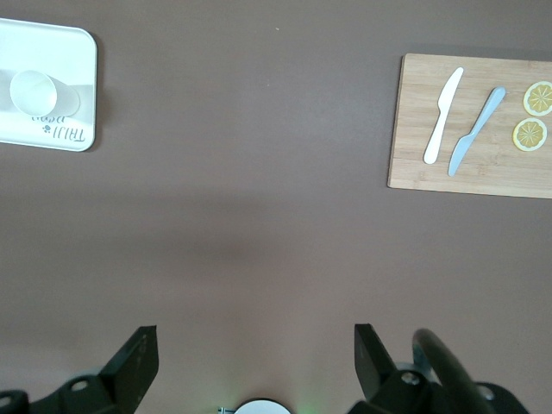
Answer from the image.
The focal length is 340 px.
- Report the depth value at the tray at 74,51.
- Approximately 610 mm.
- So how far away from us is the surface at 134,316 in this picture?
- Approximately 698 mm.
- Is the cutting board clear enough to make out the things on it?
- Yes, the cutting board and the things on it are clear enough to make out.
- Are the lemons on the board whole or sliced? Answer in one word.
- Sliced
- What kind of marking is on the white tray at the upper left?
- The white tray has dark printed lettering on it.
